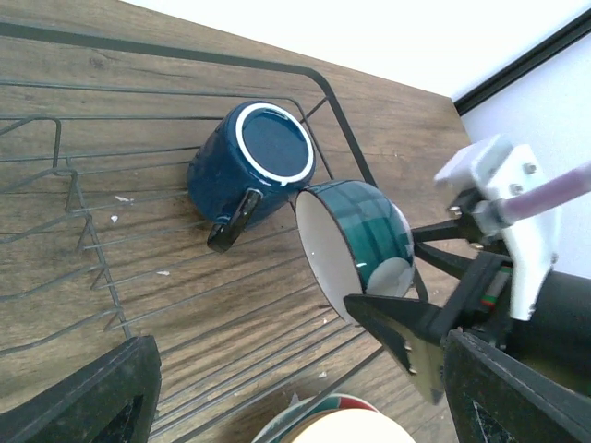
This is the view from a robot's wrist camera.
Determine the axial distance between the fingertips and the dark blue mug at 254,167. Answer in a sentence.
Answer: The forward distance from the fingertips along the tool axis to the dark blue mug at 254,167 is 17.5 cm.
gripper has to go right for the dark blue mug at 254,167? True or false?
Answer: False
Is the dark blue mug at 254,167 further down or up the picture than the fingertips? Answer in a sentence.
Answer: The dark blue mug at 254,167 is further up in the picture.
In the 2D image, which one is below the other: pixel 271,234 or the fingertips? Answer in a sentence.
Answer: In the 2D image, the fingertips are below pixel 271,234.
